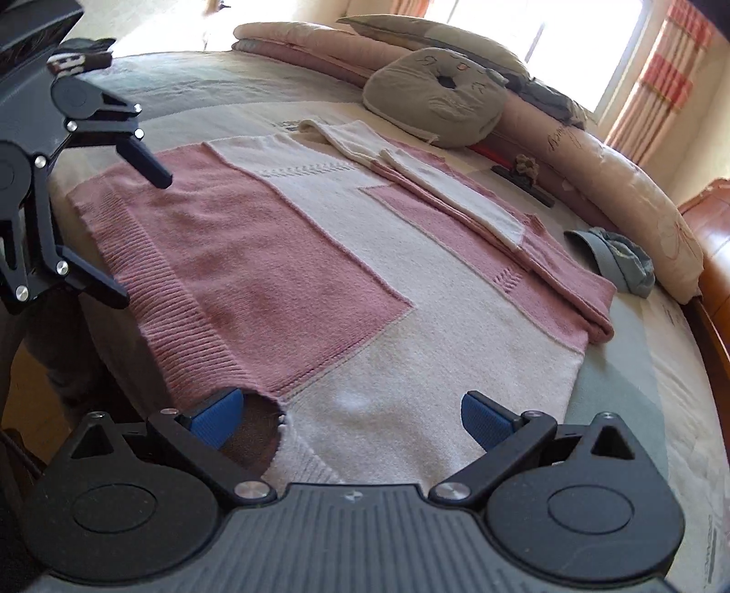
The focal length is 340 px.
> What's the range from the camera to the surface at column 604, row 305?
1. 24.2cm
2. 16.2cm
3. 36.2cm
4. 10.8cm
3.
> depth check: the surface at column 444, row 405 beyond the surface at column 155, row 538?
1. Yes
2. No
1.
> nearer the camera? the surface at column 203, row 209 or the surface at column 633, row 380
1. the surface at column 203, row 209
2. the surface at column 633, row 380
1.
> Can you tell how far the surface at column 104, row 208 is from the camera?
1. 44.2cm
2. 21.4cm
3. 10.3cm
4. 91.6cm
2.
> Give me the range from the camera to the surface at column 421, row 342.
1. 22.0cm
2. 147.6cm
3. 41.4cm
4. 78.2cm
1.
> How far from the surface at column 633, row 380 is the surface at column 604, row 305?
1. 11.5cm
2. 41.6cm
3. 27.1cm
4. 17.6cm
1.
